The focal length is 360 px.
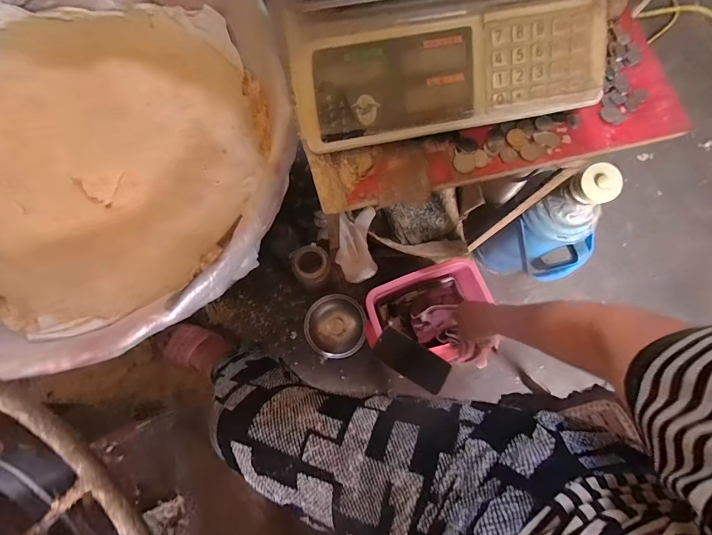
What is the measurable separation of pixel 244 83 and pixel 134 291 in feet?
1.493

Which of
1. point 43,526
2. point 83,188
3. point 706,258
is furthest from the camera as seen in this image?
point 706,258

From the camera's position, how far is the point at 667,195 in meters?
1.040

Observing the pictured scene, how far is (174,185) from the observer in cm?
65.0

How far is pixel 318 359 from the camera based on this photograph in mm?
906

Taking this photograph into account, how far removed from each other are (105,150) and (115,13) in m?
0.330

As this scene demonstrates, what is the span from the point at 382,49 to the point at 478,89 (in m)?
0.110

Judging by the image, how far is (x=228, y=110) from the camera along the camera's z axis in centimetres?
67.3

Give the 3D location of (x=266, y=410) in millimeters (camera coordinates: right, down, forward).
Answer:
(-107, 169, 427)

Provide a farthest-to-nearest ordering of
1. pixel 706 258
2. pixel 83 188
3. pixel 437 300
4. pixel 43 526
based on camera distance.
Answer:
pixel 706 258 → pixel 437 300 → pixel 83 188 → pixel 43 526

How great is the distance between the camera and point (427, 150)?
0.408m

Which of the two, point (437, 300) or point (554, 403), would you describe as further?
point (437, 300)

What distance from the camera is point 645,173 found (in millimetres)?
1046

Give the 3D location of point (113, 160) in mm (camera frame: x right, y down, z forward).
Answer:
(-446, -196, 649)

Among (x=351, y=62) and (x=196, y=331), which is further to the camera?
(x=196, y=331)

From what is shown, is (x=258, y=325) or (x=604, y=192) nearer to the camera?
(x=604, y=192)

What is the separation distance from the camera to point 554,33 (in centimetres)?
36.2

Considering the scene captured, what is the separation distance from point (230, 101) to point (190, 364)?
0.577 meters

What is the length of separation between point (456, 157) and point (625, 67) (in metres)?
0.258

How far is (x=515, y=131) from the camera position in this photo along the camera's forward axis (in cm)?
41.4

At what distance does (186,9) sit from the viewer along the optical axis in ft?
2.313

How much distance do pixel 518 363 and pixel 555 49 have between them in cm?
74.2

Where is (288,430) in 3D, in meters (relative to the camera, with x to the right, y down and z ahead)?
(-0.078, 0.185, 0.411)
